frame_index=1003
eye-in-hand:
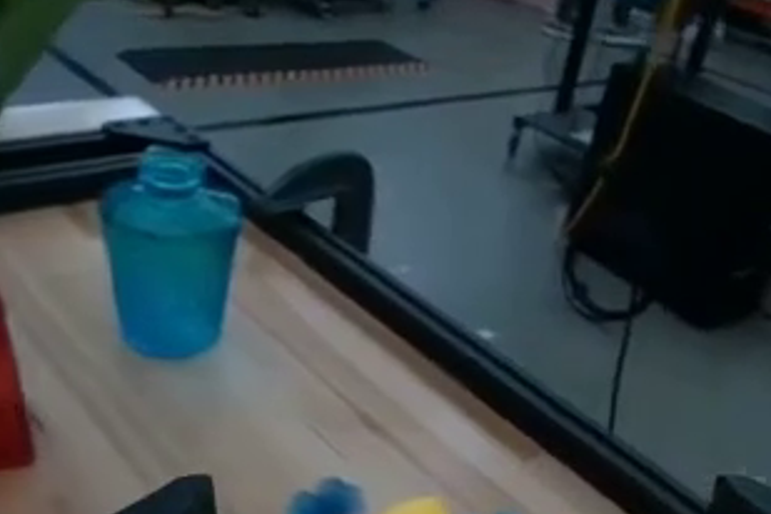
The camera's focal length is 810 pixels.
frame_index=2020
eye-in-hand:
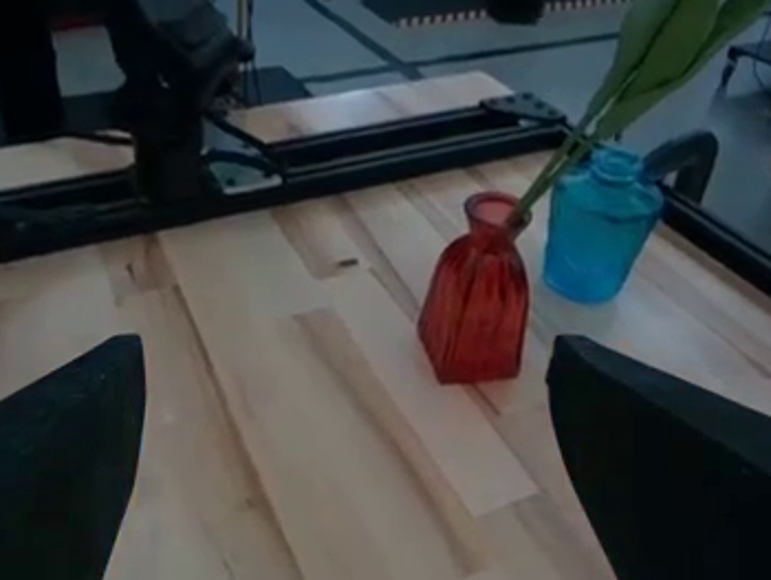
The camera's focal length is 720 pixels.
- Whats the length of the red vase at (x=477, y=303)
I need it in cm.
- I'd put the red vase at (x=477, y=303) at 11.4 cm.
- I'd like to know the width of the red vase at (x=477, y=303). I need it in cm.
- About 5.7 cm.
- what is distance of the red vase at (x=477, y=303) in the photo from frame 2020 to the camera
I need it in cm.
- Estimated at 41.0 cm.
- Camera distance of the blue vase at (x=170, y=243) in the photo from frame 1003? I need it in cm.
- Its depth is about 38.9 cm.
